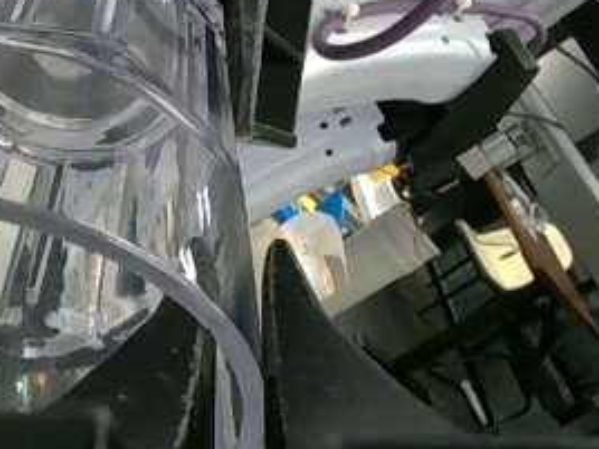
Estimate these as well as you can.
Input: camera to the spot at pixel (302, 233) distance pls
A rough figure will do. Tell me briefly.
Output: Looks like 1.1 meters.
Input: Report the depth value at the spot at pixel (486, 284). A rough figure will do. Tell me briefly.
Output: Estimated at 4.8 meters.
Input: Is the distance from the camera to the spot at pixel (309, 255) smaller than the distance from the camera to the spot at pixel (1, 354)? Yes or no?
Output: No
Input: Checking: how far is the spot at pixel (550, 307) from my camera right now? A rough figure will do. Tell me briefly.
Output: 4.5 meters or so.
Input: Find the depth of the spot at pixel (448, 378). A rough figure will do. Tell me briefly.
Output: 4.7 meters, roughly.
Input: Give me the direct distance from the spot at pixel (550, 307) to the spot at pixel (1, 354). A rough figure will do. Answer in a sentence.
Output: I'd say 4.6 meters.
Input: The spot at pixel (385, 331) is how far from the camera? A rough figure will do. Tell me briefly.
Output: Depth: 4.3 meters.
